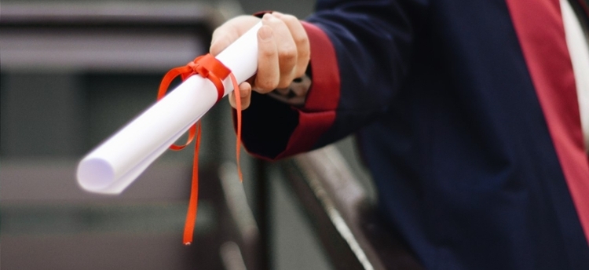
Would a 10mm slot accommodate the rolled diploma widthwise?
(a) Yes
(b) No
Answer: (b) No
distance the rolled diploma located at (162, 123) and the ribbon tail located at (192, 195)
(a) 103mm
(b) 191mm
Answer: (a) 103mm
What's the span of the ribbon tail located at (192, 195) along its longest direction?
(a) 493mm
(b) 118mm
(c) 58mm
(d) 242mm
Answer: (b) 118mm
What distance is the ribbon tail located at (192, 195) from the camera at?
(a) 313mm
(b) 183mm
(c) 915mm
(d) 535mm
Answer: (c) 915mm
